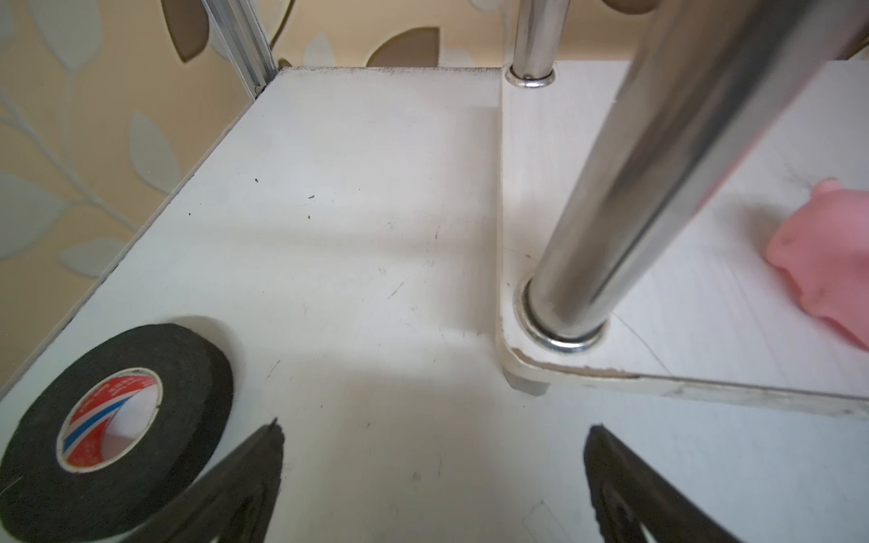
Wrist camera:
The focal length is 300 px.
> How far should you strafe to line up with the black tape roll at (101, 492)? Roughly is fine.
left: 14 centimetres
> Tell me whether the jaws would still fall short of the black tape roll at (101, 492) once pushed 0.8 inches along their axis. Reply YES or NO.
NO
